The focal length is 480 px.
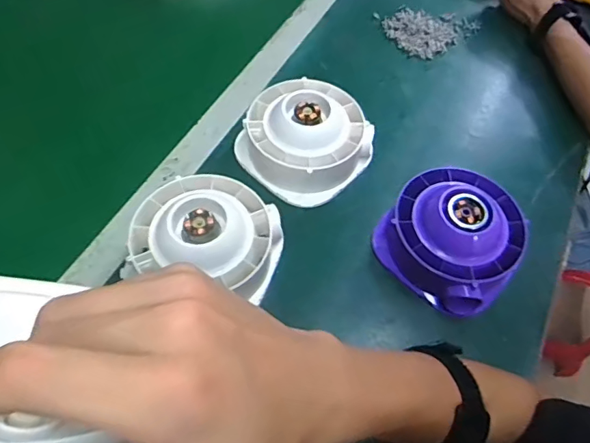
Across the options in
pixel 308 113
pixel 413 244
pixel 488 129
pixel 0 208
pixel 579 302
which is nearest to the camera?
pixel 413 244

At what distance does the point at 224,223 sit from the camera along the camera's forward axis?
44.4 centimetres

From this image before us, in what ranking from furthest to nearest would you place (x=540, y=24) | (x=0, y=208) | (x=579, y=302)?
(x=579, y=302) → (x=0, y=208) → (x=540, y=24)

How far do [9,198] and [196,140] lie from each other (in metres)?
0.481

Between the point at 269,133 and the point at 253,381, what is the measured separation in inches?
14.68

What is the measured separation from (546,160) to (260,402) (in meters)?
0.524

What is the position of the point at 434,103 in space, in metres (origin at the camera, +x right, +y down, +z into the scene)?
(0.179, -0.151, 0.606)

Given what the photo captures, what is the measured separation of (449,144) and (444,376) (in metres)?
0.357

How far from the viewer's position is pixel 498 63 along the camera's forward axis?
649 millimetres

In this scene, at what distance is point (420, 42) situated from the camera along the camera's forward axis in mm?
664

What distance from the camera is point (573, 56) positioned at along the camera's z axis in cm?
58.9

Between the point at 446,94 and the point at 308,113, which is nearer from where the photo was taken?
the point at 308,113

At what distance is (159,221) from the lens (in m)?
0.441

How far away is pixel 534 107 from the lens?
60.5 centimetres

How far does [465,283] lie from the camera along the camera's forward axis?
0.437m

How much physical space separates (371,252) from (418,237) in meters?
0.058

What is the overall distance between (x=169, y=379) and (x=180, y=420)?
1.2 cm

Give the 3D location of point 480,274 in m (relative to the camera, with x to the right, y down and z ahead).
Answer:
(0.173, 0.049, 0.443)

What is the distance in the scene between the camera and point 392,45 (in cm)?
66.6

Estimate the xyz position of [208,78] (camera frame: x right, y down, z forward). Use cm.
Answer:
(-16.8, -28.1, 95.1)

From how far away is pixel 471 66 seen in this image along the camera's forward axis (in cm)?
64.6

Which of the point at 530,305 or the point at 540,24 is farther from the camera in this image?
the point at 540,24

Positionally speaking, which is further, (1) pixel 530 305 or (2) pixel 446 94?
(2) pixel 446 94
